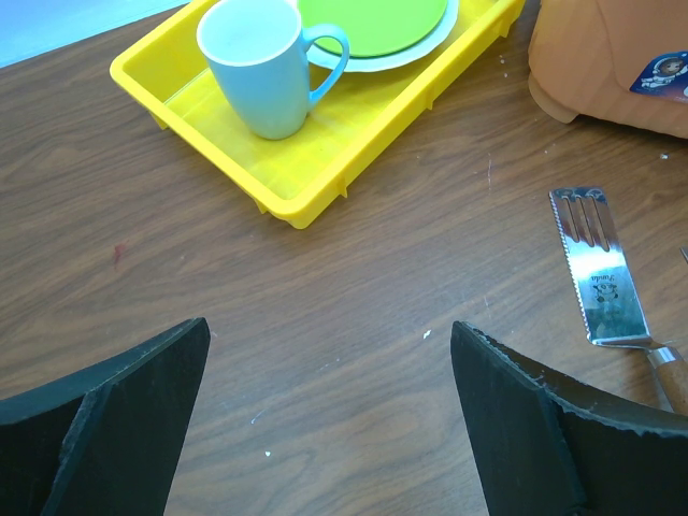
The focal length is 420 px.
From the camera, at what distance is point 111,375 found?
3.64 inches

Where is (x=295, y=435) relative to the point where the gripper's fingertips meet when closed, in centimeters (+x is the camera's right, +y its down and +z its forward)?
(-3.3, 10.6, 16.3)

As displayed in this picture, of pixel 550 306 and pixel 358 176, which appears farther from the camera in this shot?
pixel 358 176

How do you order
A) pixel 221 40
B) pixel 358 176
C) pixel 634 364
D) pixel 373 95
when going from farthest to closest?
pixel 373 95
pixel 358 176
pixel 221 40
pixel 634 364

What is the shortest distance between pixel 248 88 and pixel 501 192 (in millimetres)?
233

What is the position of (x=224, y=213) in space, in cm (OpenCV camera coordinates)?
(-11.7, -4.4, 38.6)

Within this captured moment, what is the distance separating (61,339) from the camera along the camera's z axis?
13.84 inches

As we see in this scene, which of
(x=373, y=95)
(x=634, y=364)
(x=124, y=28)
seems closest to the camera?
(x=634, y=364)

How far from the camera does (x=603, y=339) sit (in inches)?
12.67

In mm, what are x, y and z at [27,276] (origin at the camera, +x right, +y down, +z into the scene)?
(-293, 14, 375)

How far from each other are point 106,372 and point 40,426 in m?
0.027

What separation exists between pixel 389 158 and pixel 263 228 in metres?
0.134

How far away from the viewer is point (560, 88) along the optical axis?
0.361 meters

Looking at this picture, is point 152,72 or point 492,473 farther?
point 152,72

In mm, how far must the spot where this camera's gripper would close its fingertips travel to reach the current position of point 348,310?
197

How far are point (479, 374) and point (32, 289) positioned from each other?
409 millimetres

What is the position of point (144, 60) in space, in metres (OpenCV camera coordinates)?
(-0.196, -0.190, 0.393)

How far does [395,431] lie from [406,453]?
17 millimetres

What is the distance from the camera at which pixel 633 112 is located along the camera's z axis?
0.347m

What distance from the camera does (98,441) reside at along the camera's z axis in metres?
0.083

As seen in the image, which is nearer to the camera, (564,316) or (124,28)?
(564,316)

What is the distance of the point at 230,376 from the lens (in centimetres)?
33.1

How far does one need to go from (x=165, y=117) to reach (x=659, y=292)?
433 millimetres

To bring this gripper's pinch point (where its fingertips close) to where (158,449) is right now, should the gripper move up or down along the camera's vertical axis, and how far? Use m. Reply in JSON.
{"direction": "down", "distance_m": 0.025}

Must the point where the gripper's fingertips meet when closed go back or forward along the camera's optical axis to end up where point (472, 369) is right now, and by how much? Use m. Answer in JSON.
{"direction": "back", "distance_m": 0.026}

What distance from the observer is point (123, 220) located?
0.390m

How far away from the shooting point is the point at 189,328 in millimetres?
133
